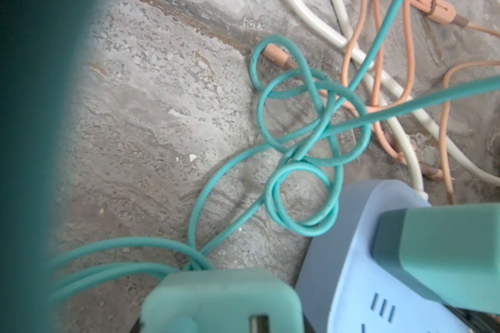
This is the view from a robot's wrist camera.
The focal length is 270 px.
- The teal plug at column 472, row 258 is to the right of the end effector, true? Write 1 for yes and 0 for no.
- 1
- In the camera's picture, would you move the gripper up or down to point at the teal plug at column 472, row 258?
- up
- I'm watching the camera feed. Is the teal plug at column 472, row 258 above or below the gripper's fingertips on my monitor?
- above
